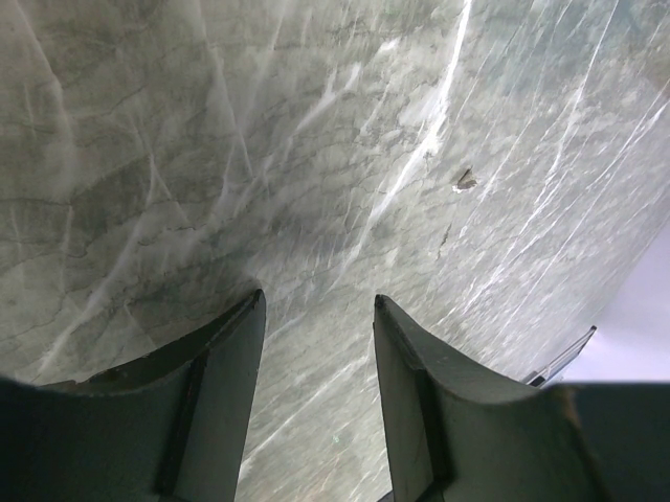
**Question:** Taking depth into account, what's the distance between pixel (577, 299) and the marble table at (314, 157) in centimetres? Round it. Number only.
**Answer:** 51

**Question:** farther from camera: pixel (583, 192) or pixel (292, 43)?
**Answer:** pixel (583, 192)

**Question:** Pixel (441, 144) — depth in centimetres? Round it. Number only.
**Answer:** 17

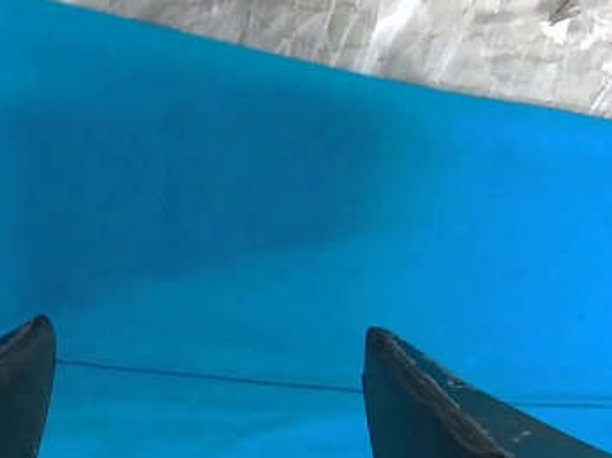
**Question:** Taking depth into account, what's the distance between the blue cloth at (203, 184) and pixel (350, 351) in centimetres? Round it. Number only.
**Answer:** 7

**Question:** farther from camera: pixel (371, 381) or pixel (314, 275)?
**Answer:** pixel (314, 275)

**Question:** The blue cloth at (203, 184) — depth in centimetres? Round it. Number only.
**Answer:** 17

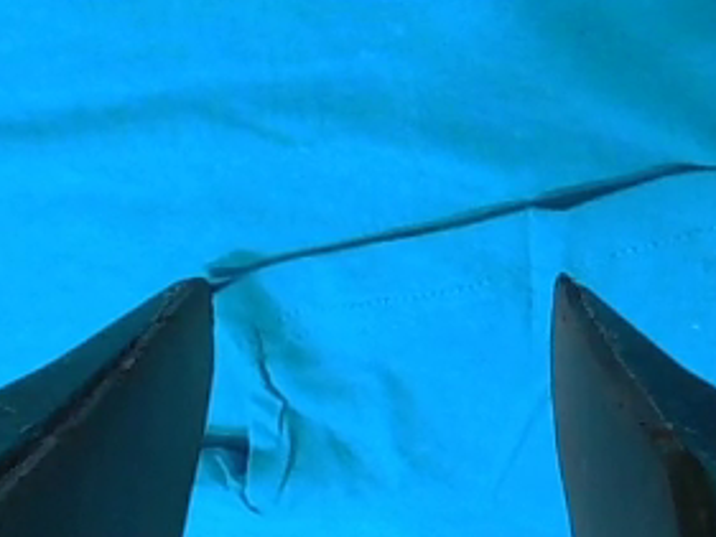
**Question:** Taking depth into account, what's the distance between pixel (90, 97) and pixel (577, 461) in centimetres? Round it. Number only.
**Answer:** 14

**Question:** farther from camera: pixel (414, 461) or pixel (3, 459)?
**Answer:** pixel (414, 461)

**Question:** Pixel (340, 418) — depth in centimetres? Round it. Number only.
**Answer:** 26

